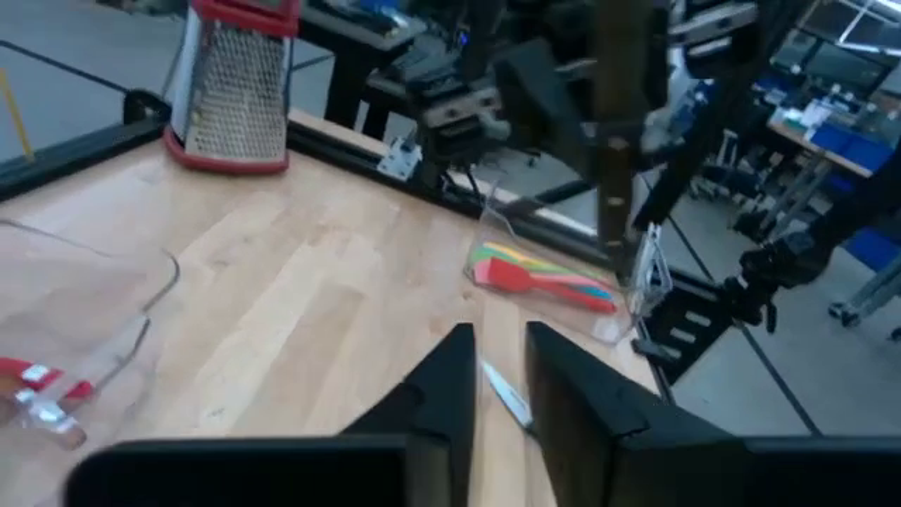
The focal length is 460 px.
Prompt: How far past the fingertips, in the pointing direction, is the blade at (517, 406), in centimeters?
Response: 27.1

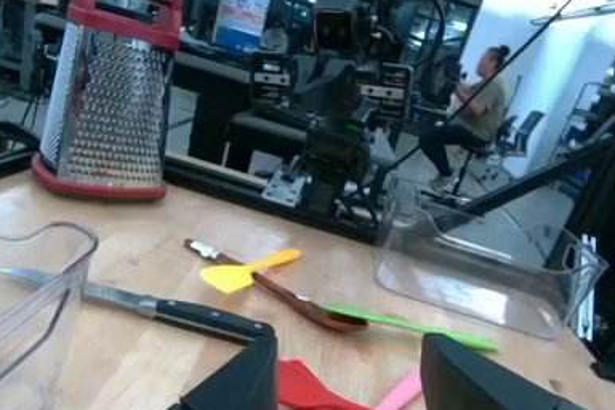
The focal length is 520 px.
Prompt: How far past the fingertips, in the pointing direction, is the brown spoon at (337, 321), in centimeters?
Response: 33.9

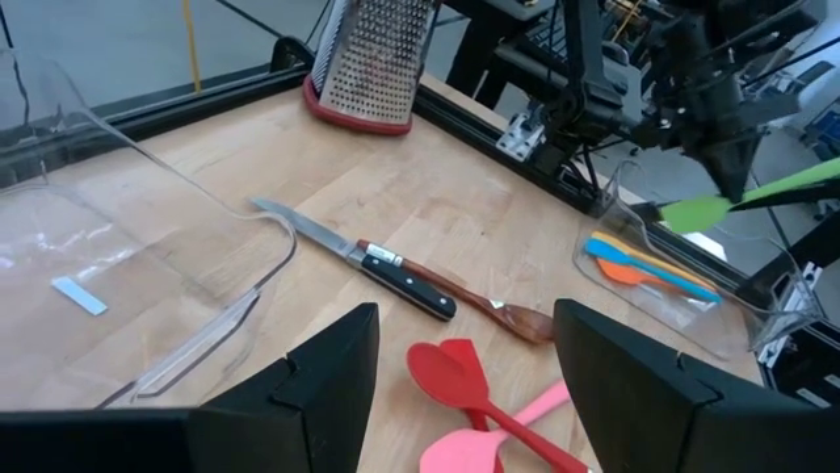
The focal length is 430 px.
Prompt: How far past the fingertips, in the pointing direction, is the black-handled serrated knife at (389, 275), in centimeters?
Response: 25.9

